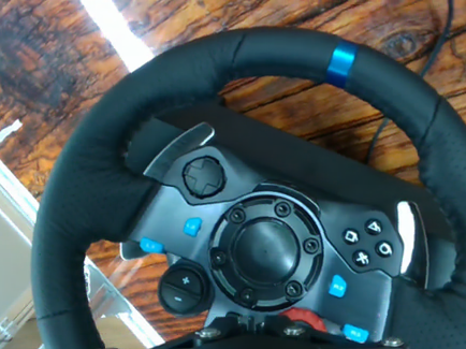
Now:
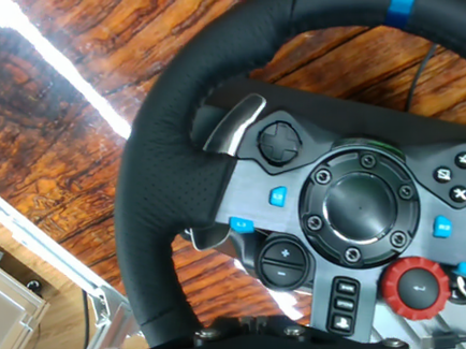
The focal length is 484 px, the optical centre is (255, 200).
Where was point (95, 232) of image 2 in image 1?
hidden
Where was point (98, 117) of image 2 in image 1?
hidden
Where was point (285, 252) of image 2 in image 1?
[185, 280]
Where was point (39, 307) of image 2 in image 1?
hidden
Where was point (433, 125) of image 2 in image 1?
[383, 181]
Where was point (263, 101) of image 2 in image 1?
[212, 132]
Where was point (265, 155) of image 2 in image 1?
[188, 185]
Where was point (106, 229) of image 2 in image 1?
hidden
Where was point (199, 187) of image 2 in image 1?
[116, 205]
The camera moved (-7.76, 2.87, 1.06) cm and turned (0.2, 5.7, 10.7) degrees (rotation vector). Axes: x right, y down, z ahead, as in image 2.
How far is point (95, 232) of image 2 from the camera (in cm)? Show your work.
In image 1: hidden, so can't triangulate
Estimated depth: about 57.9 cm
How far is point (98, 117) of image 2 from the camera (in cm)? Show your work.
In image 1: hidden, so can't triangulate
Estimated depth: about 47.2 cm
